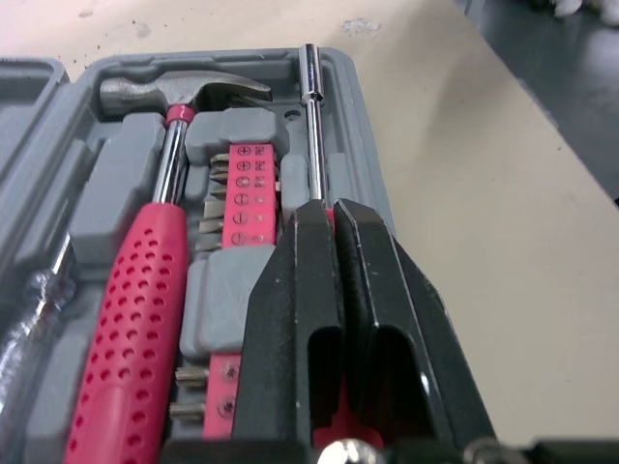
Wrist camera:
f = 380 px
In this photo, of the hammer at (135, 310) and the surface at (212, 232), the one closer to the camera is the hammer at (135, 310).
Relative to the camera, the pink bit strip at (248, 192) sits at a depth of 121 mm.
The estimated depth of the surface at (433, 215) from the camera is 132 mm.
Of the two, the surface at (38, 407) and the surface at (427, 160), the one nearest the camera is the surface at (38, 407).
The segment joining the hammer at (135, 310) and the pink bit strip at (248, 192) has a length of 48 mm.
